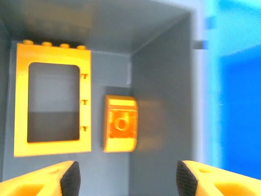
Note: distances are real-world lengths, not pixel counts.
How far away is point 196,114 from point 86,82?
10.4 cm

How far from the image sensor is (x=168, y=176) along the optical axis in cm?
15.0

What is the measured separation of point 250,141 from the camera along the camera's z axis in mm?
252

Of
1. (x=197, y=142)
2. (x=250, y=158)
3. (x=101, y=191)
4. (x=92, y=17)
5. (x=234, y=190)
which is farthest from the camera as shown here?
(x=250, y=158)

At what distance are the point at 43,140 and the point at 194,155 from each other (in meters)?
0.15

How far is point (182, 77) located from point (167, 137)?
49 mm

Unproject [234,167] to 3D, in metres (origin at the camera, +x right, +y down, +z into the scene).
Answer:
(0.146, 0.098, 0.270)

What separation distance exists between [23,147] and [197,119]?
0.460ft

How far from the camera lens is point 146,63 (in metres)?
0.20

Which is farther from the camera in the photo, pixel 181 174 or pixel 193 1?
pixel 193 1

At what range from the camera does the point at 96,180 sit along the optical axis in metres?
0.21

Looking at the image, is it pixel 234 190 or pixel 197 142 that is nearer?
pixel 234 190

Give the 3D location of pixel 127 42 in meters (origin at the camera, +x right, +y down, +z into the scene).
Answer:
(-0.003, -0.057, 0.196)

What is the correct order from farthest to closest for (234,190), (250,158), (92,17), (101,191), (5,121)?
1. (250,158)
2. (101,191)
3. (5,121)
4. (92,17)
5. (234,190)

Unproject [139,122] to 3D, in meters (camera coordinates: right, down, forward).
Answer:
(0.010, 0.025, 0.201)

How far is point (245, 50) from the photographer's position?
9.83 inches

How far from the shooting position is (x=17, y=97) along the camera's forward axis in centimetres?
15.9

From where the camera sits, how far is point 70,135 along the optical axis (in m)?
0.20

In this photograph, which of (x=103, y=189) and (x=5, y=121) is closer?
(x=5, y=121)

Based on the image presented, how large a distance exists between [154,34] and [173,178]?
0.12 metres

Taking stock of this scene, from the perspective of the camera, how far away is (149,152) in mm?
180

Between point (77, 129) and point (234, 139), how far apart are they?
0.22 meters

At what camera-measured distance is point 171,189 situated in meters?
0.15
